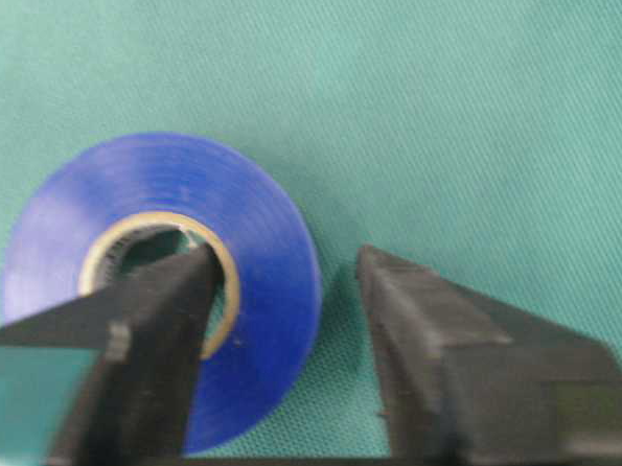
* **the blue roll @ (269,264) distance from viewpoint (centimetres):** 15.0
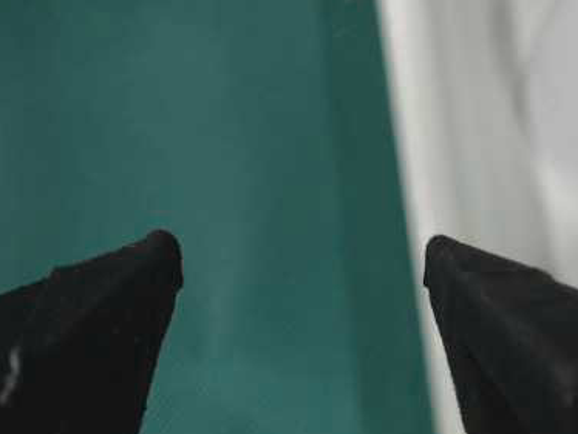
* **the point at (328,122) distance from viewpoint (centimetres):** 26.1
